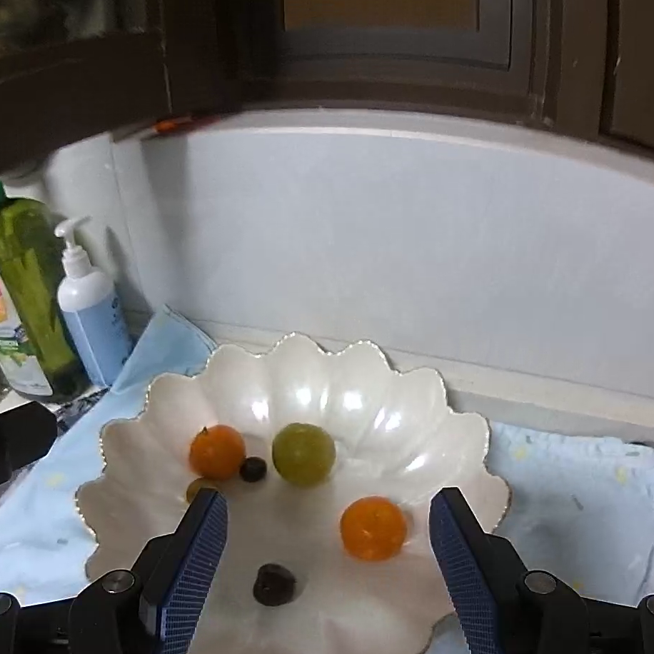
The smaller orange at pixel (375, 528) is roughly 44 mm across.
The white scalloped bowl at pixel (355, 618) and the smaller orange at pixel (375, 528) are 61 mm apart.
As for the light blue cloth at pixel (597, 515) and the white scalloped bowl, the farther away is the light blue cloth.
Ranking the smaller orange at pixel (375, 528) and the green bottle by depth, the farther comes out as the green bottle.
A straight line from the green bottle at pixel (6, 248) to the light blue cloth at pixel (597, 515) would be 562 mm long.
